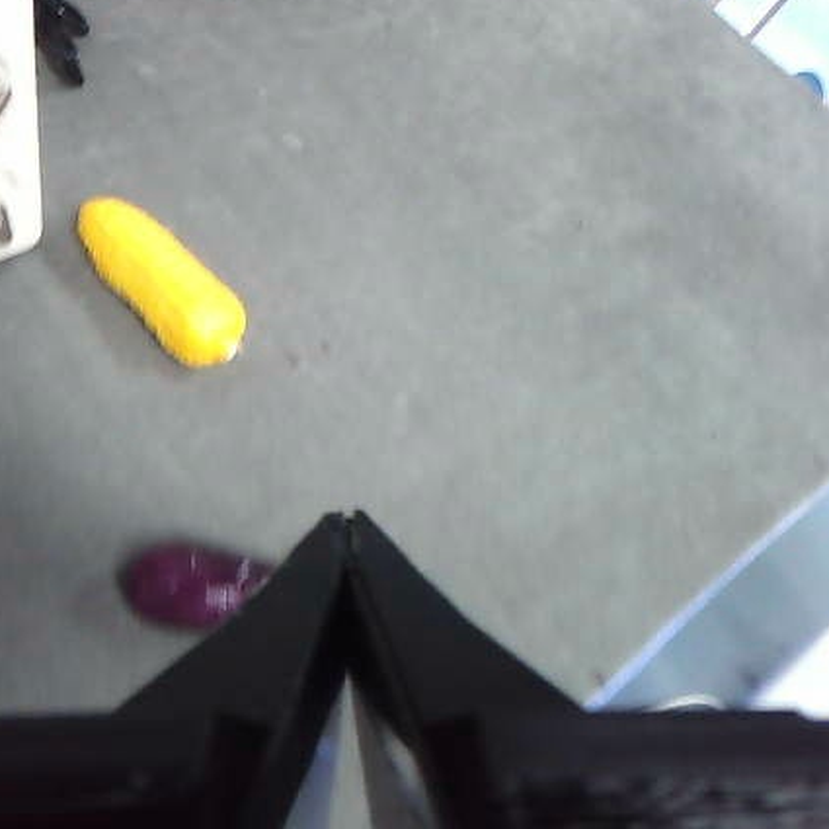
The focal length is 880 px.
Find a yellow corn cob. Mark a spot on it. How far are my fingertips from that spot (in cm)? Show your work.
Where the fingertips would meet: at (351, 575), depth ≈ 12.3 cm
Yellow corn cob: at (194, 313), depth ≈ 49.4 cm
Ahead = object depth − fingertip depth = 49.4 − 12.3 = 37.1 cm
Right of the fingertips ≈ -8.5 cm
Down from the fingertips ≈ -5.7 cm
Straight-line distance = √(ahead² + right² + down²) = √(37.1² + (-8.5)² + (-5.7)²) = 38.5 cm
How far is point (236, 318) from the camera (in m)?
0.506
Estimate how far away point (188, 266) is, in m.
0.512
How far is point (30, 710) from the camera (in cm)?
40.4
